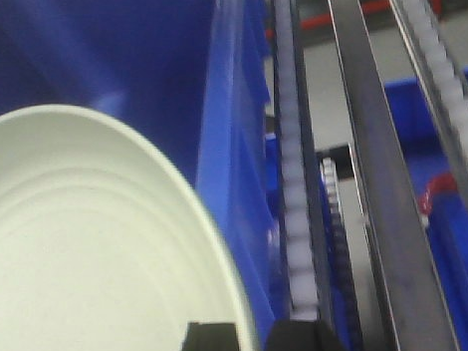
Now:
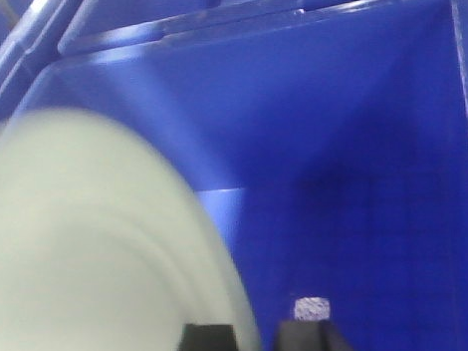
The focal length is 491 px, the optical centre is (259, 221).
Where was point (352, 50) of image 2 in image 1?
out of view
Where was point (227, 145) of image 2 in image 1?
[103, 48]
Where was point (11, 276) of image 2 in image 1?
out of view
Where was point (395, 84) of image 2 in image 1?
out of view
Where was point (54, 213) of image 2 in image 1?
out of view
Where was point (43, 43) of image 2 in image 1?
out of view
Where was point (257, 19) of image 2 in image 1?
out of view
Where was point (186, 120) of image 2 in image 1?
[69, 27]
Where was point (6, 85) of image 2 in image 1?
out of view
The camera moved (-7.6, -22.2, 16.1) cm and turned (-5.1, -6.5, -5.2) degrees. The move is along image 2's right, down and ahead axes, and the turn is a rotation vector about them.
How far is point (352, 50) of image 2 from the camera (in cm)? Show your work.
In image 1: out of view, so can't triangulate
Depth ~ 37.7 cm
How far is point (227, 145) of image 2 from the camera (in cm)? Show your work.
In image 1: (103, 48)
Lens distortion: small
Without the rotation = (103, 48) rotated by (5.1, 6.5, 5.2) degrees = (176, -8)
Disparity in y = -8 - 145 = -153 px
Pixels from centre = -8 - 221 = -229 px
Depth = (focal length * move down - pixels from centre * move ahead) / disparity = (491 * (-22.2) - (-229) * 16.1) / (-153) = (-10900.2 - (-3686.9)) / (-153) = -7213.3 / (-153) = 47.1 cm
